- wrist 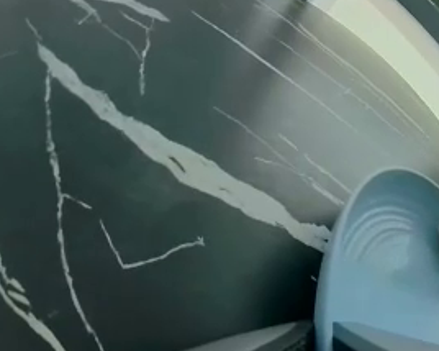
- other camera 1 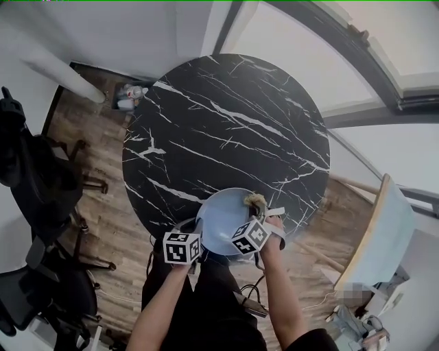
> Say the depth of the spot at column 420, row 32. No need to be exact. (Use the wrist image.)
0.54 meters
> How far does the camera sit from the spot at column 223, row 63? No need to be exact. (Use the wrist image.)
0.19 meters
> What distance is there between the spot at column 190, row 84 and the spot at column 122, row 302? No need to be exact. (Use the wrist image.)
0.13 meters
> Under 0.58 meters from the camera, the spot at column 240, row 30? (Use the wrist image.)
yes
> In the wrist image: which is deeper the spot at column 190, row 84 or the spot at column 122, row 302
the spot at column 190, row 84
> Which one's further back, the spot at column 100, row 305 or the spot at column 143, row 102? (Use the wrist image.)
the spot at column 143, row 102
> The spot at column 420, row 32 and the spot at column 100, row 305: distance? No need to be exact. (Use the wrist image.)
0.92 meters
